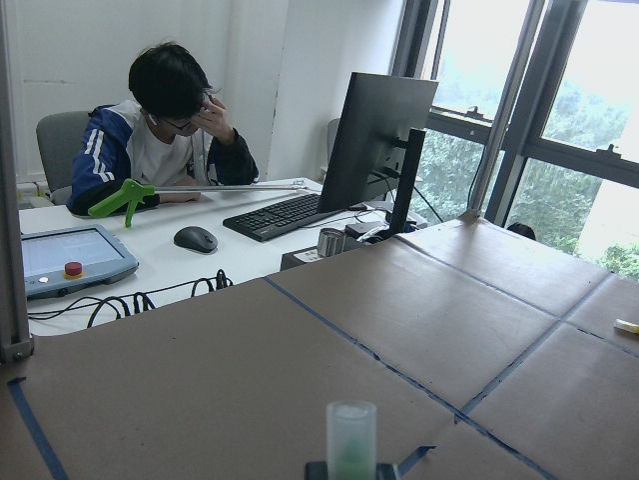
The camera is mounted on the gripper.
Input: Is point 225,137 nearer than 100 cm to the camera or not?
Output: no
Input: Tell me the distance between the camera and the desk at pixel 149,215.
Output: about 123 cm
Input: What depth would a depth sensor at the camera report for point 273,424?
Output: about 52 cm
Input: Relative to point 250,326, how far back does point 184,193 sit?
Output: about 68 cm
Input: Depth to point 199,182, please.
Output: about 150 cm
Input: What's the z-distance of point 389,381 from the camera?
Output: about 62 cm
